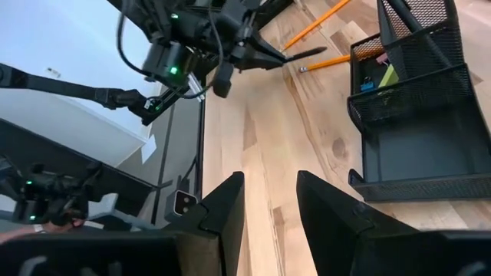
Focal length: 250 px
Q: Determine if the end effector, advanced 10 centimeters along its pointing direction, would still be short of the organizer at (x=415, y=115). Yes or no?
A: Yes.
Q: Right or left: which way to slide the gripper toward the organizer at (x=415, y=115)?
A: Right.
